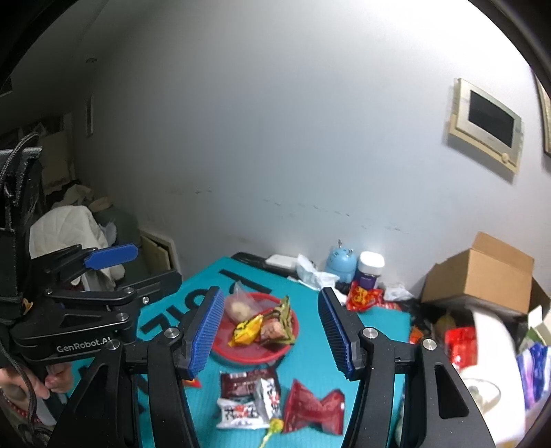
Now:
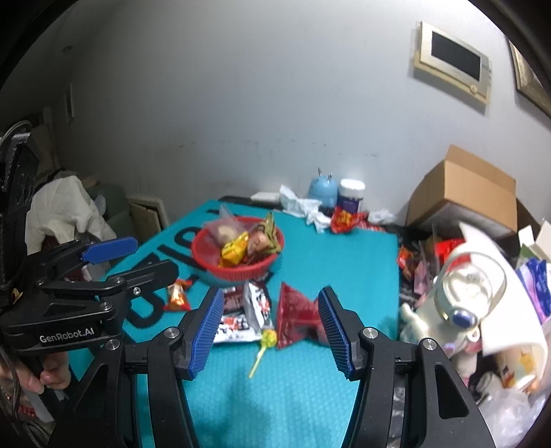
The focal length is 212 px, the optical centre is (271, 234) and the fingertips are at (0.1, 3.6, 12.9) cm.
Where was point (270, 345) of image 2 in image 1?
[276, 432]
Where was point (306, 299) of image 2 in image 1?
[316, 401]
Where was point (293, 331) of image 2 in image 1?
[299, 423]
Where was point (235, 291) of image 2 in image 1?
[246, 377]
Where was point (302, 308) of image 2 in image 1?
[311, 408]
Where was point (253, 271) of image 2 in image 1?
[265, 361]
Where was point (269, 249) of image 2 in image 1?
[283, 340]
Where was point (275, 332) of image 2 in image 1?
[282, 421]
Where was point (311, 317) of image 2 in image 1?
[318, 416]
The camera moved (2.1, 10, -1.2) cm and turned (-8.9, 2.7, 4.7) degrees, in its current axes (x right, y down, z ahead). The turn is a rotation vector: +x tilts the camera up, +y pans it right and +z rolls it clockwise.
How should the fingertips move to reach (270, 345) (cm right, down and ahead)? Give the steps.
Same point in image 1: (276, 432)
Lens distortion: too large to triangulate
Estimated depth ≈ 26.8 cm
Right of the camera ≈ -0.1 cm
Down from the camera ≈ 15.5 cm
From the fingertips = (right, down, depth) − fingertips = (-0.1, 15.5, 26.8) − (0.1, 3.6, 12.9) = (-0.2, 11.9, 13.9) cm
Between the fingers? no
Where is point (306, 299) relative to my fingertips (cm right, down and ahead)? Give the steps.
Same point in image 1: (316, 401)
Lens distortion: too large to triangulate
Estimated depth ≈ 26.8 cm
Right of the camera ≈ 4.6 cm
Down from the camera ≈ 8.5 cm
From the fingertips = (right, down, depth) − fingertips = (4.6, 8.5, 26.8) − (0.1, 3.6, 12.9) = (4.5, 4.9, 13.9) cm
Between the fingers? no
